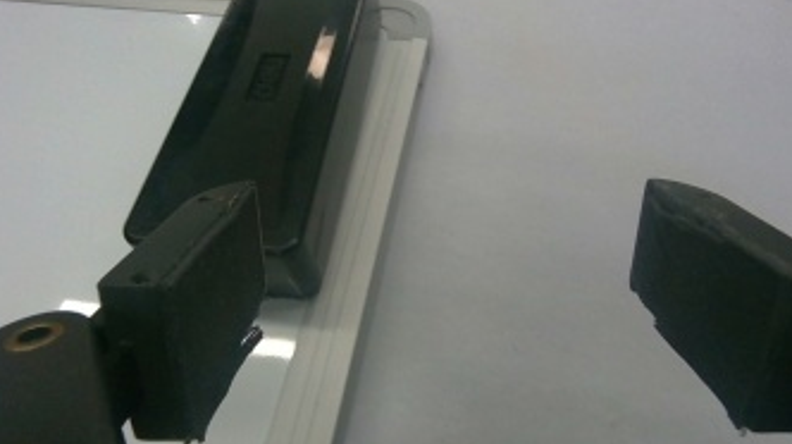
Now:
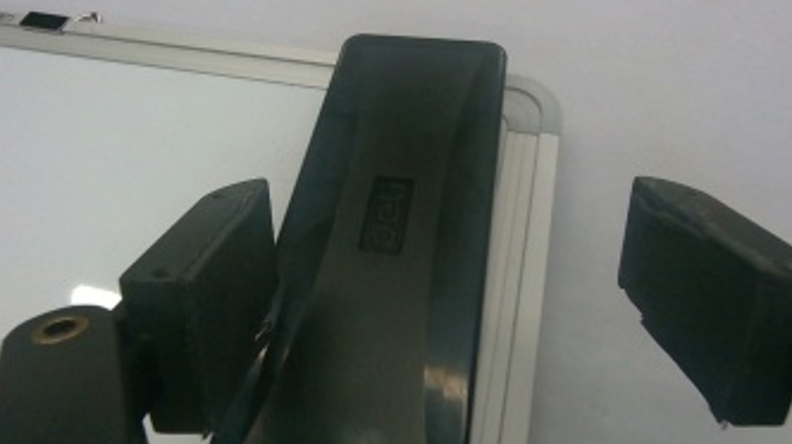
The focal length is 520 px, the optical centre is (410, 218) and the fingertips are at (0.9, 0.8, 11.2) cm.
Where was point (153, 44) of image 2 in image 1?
out of view
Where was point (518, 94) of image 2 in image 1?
[395, 11]
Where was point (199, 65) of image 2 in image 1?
[136, 4]
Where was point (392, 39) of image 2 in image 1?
out of view
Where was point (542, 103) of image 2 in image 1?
[415, 15]
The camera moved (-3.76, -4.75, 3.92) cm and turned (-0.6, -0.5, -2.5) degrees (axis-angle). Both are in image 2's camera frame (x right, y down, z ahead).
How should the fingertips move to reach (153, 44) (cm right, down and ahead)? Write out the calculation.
Same point in image 1: out of view, so can't triangulate
Depth: about 20.1 cm
Right of the camera = (x - centre x) * depth / focal length = (153 - 410) * 20.1 / 520 = -9.9 cm
Down from the camera = (y - centre y) * depth / focal length = (44 - 218) * 20.1 / 520 = -6.7 cm
Offset = (right, down, depth) - fingertips = (-9.9, -6.7, 20.1) - (0.9, 0.8, 11.2) = (-10.8, -7.5, 8.9) cm
Between the fingers? no
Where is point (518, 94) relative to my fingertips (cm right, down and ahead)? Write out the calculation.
Same point in image 1: (395, 11)
Lens distortion: small
With the camera's turn undone = (395, 11) rotated by (0.6, 0.5, 2.5) degrees = (409, 4)
Parallax in x = 409 - 518 = -109 px
Pixels from centre = 409 - 410 = -1 px
Depth = (focal length * move right - pixels from centre * move ahead) / parallax = (520 * (-3.76) - (-1) * 3.92) / (-109) = (-1955.2 - (-3.92)) / (-109) = -1951.28 / (-109) = 17.9 cm
Right of the camera = (x - centre x) * depth / focal length = (518 - 410) * 17.9 / 520 = 3.7 cm
Down from the camera = (y - centre y) * depth / focal length = (94 - 218) * 17.9 / 520 = -4.3 cm
Offset = (right, down, depth) - fingertips = (3.7, -4.3, 17.9) - (0.9, 0.8, 11.2) = (2.8, -5.1, 6.7) cm
Between the fingers? no
